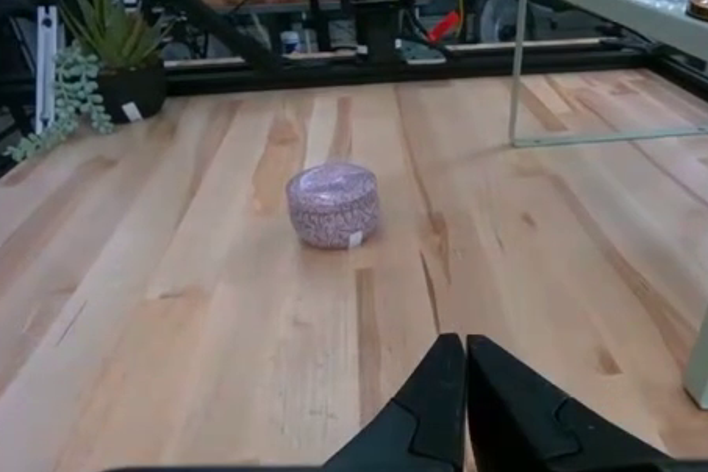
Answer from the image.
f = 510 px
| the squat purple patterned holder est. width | 0.057m |
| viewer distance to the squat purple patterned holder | 0.333m |
